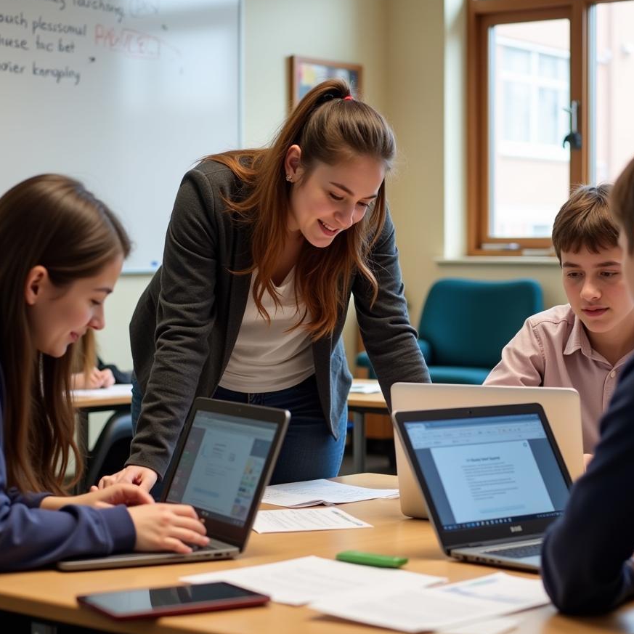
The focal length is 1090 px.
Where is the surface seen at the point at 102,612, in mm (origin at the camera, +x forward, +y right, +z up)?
(1270, -249, -342)

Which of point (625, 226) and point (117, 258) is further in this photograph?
point (117, 258)

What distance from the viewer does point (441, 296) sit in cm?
566

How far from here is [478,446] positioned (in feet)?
5.32

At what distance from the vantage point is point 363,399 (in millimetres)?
3442

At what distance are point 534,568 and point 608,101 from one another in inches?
181

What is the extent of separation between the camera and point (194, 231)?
2001 millimetres

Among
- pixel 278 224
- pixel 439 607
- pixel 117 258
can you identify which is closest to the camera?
pixel 439 607

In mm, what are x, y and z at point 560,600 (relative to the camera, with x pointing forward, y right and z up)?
(1262, 280, -327)

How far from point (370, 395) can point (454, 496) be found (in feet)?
6.44

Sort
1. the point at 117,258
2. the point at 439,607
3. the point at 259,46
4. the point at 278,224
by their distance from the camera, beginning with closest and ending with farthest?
1. the point at 439,607
2. the point at 117,258
3. the point at 278,224
4. the point at 259,46

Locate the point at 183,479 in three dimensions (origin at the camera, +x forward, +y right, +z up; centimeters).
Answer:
(166, -20, -25)

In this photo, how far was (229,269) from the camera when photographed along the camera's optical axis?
204cm

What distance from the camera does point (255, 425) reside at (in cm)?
155

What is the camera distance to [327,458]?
7.10 ft

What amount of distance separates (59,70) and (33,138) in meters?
0.32

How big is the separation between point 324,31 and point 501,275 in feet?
5.26

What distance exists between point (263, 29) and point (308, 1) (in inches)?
15.2

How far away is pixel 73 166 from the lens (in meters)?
4.62

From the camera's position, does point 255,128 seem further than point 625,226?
Yes

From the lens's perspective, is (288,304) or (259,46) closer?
(288,304)

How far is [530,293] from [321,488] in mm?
3489

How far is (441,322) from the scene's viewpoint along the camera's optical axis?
561 cm
